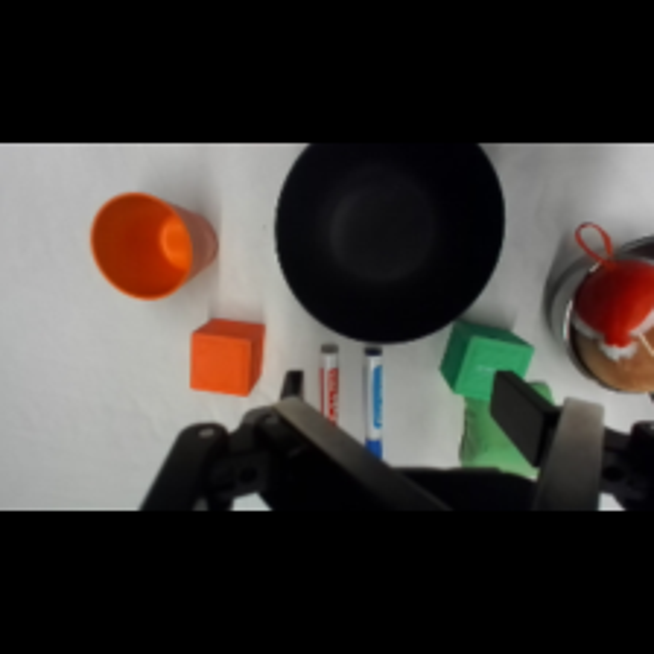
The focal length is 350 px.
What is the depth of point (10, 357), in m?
0.38
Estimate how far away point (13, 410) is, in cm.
39.5
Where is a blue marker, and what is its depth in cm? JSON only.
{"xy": [372, 389], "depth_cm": 34.8}
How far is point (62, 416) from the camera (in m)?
0.39
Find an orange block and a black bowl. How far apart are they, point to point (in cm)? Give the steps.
Orange block: at (226, 354), depth ≈ 31.0 cm
Black bowl: at (378, 240), depth ≈ 32.3 cm
Gap across the image ≈ 17.0 cm
Depth gap = 32.3 − 31.0 = 1.3 cm
Straight-line distance = √(gap across the image² + depth gap²) = √(17.0² + 1.3²) = 17.0 cm
